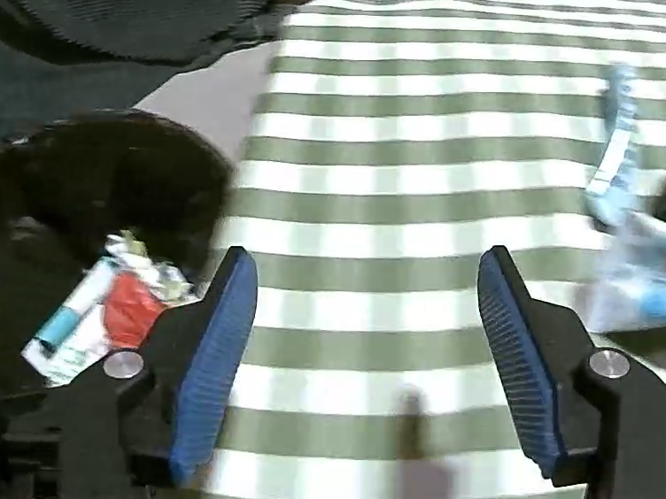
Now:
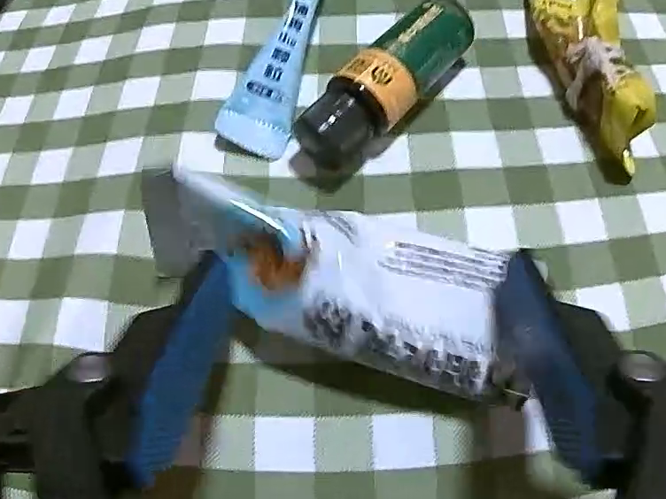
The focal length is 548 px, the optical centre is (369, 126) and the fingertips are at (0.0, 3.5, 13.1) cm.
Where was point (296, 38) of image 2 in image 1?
[632, 140]
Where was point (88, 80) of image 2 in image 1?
[426, 158]
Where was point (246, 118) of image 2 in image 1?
[608, 204]
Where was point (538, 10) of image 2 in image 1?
out of view
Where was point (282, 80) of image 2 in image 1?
[629, 174]
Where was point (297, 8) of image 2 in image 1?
[625, 113]
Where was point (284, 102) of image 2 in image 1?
[629, 191]
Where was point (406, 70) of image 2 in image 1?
out of view
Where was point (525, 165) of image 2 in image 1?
out of view
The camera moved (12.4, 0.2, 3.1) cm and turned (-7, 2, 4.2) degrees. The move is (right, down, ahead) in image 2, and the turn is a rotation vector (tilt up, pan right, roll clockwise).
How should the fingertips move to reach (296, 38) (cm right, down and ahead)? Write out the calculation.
Match in image 1: (632, 140)
Lens distortion: too large to triangulate
Depth by eye ≈ 17.8 cm
Right of the camera = (x - centre x) × depth / focal length = (296 - 369) × 17.8 / 548 = -2.4 cm
Down from the camera = (y - centre y) × depth / focal length = (38 - 126) × 17.8 / 548 = -2.9 cm
From the fingertips = (right, down, depth) - fingertips = (-2.4, -2.9, 17.8) - (0.0, 3.5, 13.1) = (-2.4, -6.4, 4.7) cm
Would closing now pinch that exact spot? no
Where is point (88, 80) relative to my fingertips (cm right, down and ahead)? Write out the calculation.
Match in image 1: (426, 158)
Lens distortion: too large to triangulate
Depth by eye ≈ 18.9 cm
Right of the camera ≈ -10.7 cm
Down from the camera ≈ -1.8 cm
From the fingertips = (right, down, depth) - fingertips = (-10.7, -1.8, 18.9) - (0.0, 3.5, 13.1) = (-10.7, -5.3, 5.8) cm
Would closing now pinch that exact spot? no
